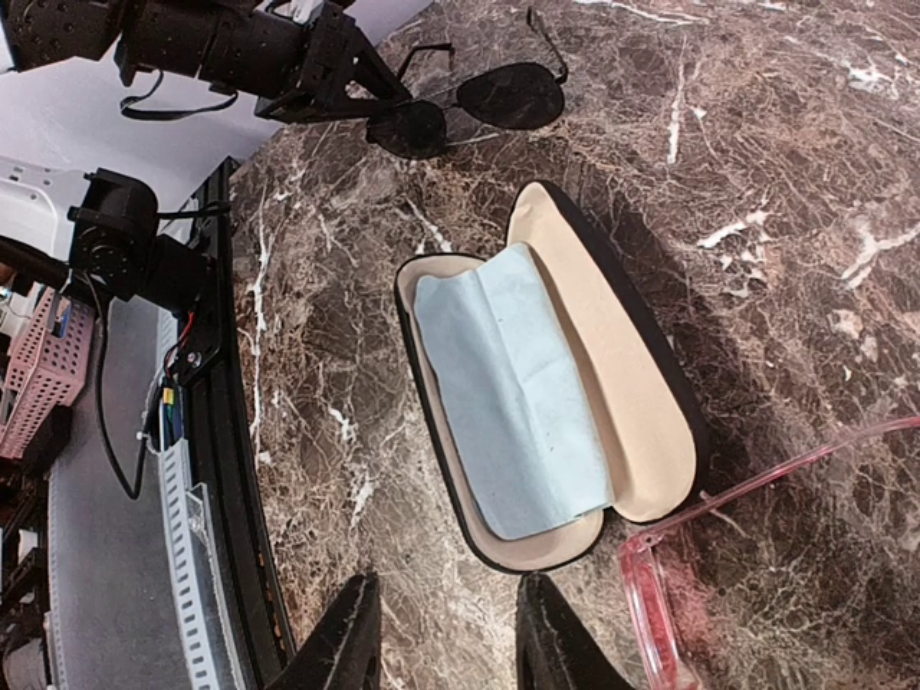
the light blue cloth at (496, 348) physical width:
5.8cm
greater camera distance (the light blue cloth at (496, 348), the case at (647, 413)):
the light blue cloth
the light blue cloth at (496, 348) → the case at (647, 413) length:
8.5cm
